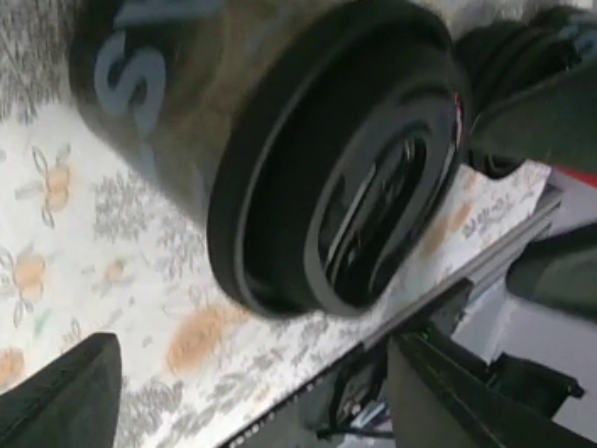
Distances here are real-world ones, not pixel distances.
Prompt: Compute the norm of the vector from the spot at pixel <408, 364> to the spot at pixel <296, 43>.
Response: About 2.8 inches.

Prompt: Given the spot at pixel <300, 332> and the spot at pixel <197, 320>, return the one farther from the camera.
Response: The spot at pixel <300, 332>.

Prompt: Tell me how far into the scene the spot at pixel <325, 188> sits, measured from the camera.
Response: About 6.2 inches.

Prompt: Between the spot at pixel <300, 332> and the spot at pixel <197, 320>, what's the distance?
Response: About 4.6 inches.

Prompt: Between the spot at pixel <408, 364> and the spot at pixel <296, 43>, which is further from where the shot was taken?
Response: The spot at pixel <296, 43>.

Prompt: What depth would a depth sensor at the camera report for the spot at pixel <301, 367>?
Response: About 19.5 inches.

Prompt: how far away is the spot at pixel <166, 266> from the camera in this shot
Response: About 12.7 inches.

